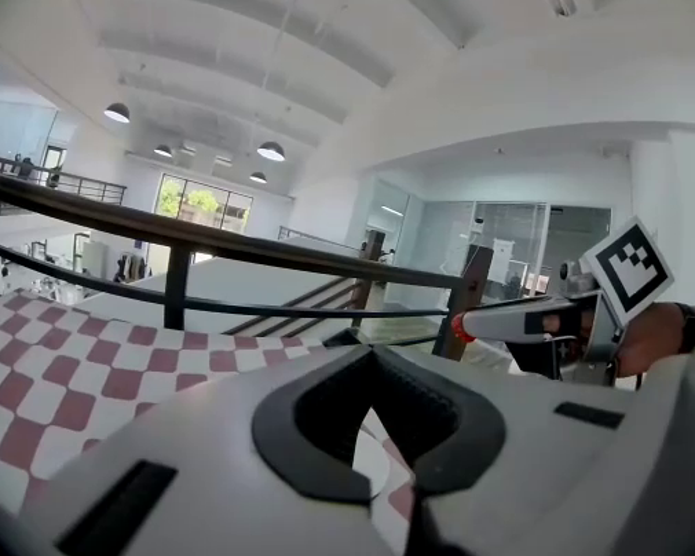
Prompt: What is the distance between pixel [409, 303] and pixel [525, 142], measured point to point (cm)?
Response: 347.2

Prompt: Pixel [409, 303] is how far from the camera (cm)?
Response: 416.7

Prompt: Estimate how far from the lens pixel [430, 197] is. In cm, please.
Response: 386.1

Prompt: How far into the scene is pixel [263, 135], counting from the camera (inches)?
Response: 176.4

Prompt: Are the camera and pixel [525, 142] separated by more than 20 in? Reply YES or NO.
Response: YES

